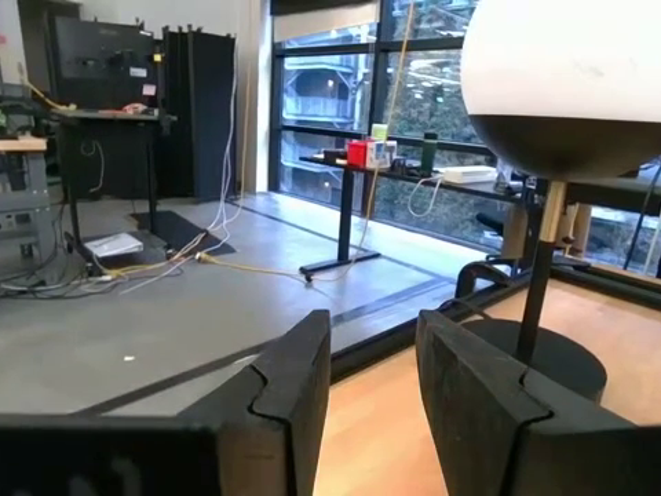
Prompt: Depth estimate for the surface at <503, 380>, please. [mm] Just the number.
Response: 68

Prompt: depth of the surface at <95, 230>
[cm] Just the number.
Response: 327.7

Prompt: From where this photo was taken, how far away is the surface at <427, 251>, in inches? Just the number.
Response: 135.5

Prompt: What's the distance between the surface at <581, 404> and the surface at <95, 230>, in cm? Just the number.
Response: 367.0

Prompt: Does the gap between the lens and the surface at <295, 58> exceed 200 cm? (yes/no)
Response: yes

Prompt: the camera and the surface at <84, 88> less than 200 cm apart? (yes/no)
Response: no

